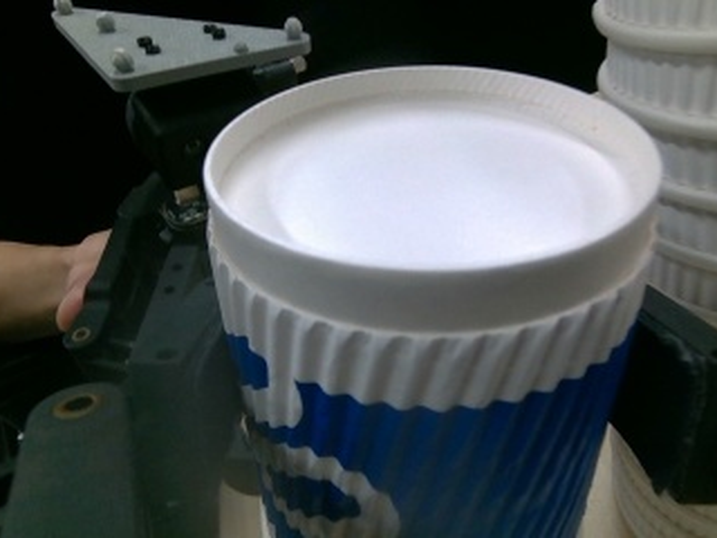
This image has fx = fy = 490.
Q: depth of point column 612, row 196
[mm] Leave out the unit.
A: 63
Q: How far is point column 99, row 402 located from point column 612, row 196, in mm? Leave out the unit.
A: 73
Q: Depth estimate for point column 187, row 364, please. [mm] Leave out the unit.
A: 69
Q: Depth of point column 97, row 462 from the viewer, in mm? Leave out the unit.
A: 57
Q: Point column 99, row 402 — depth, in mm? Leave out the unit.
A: 66
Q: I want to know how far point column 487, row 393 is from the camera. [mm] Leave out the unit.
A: 56
